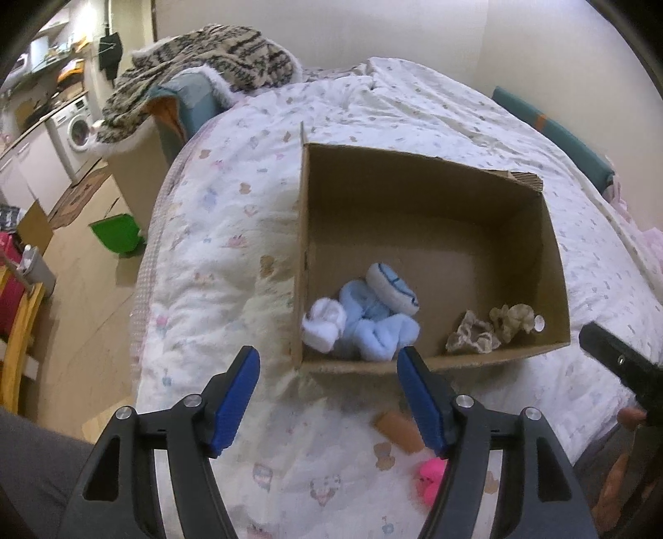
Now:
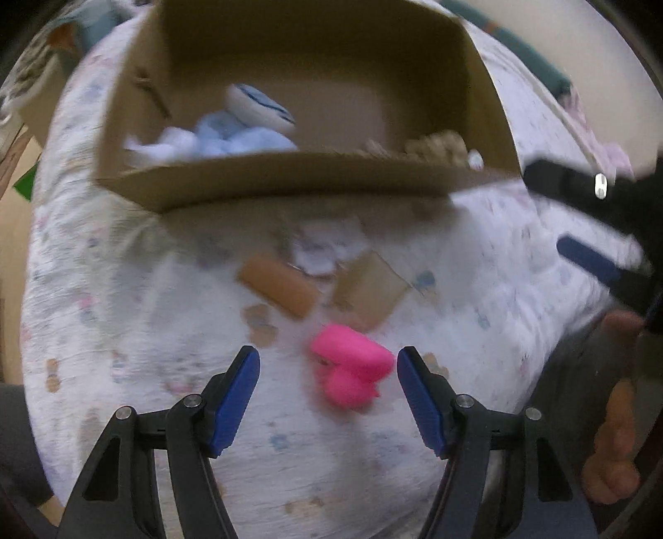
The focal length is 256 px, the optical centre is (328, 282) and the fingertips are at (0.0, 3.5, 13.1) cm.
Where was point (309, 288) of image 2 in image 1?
[419, 434]
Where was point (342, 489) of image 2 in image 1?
out of view
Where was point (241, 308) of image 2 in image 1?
[372, 444]
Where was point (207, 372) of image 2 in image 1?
[344, 486]
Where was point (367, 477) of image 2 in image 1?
out of view
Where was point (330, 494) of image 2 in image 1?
out of view
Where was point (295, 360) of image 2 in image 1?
[404, 477]
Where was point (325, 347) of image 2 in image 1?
[427, 472]
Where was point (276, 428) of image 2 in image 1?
[387, 520]
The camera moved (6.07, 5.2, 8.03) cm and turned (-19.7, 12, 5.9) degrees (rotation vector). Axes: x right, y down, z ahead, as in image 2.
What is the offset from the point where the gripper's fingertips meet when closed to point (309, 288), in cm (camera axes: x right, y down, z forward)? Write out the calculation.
Match in image 1: (419, 434)
Lens distortion: too large to triangulate
Depth by eye ≈ 15.6 cm
Right of the camera = (x - centre x) · depth / focal length = (309 - 328) · 15.6 / 256 = -1.2 cm
Down from the camera = (y - centre y) · depth / focal length = (288 - 282) · 15.6 / 256 = 0.4 cm
Offset = (right, down, depth) - fingertips = (-1.2, 0.4, 15.6) - (0.0, 3.5, 13.1) = (-1.2, -3.1, 2.5) cm
Between the fingers? no
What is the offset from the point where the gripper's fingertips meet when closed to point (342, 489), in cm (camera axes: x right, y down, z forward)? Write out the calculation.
Match in image 1: out of view, so can't triangulate
Depth by eye ≈ 11.3 cm
Right of the camera ≈ 0.8 cm
Down from the camera ≈ 12.2 cm
Offset = (right, down, depth) - fingertips = (0.8, 12.2, 11.3) - (0.0, 3.5, 13.1) = (0.8, 8.7, -1.8) cm
Between the fingers? no
